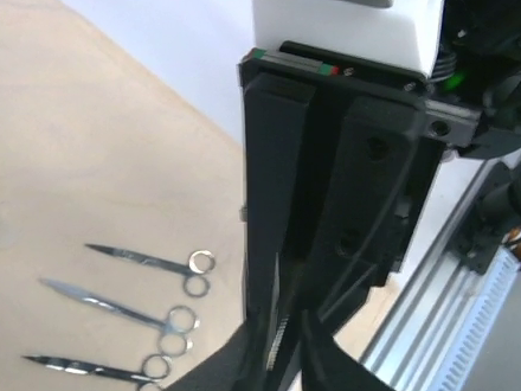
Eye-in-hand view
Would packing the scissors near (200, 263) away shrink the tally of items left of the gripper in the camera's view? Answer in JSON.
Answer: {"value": "yes"}
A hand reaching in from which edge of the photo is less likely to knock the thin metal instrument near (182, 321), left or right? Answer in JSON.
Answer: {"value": "right"}
